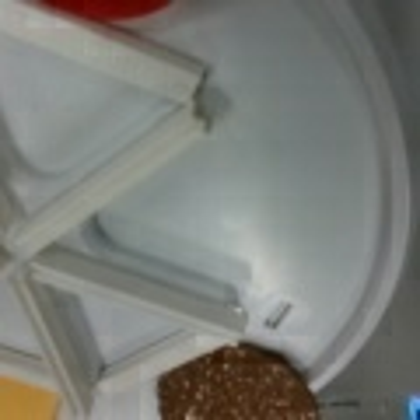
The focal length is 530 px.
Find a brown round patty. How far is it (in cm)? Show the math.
Position in the image: (243, 383)
Edge pixels: (159, 383), (302, 383)
Apparent size = 302 - 159 = 143 px
Real size ≈ 6.4 cm
Depth = focal length · real size / apparent size = 530 · 6.4 / 143 = 23.7 cm
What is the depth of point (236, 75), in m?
0.155
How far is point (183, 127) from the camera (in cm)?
14.7
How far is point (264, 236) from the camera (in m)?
0.189
